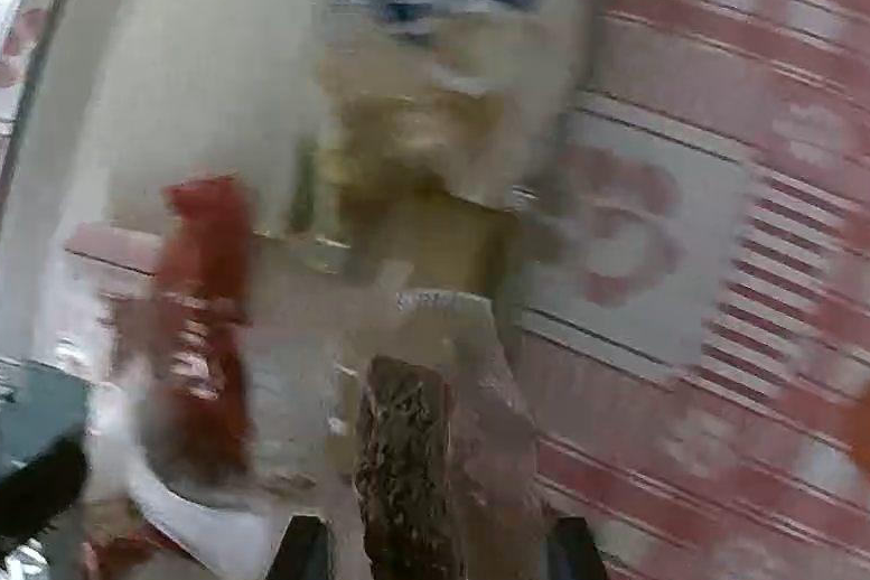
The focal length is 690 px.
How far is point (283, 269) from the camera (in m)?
0.217
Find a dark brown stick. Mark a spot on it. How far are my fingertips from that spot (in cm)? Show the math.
Where the fingertips would meet: at (438, 537), depth ≈ 12.9 cm
Dark brown stick: at (417, 534), depth ≈ 12.1 cm
Forward = object depth − fingertip depth = 12.1 − 12.9 = -0.8 cm
Right of the fingertips ≈ -0.4 cm
Down from the fingertips ≈ -0.3 cm
Straight-line distance = √(forward² + right² + down²) = √((-0.8)² + (-0.4)² + (-0.3)²) = 0.9 cm
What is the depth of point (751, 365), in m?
0.172
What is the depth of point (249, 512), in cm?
21.6
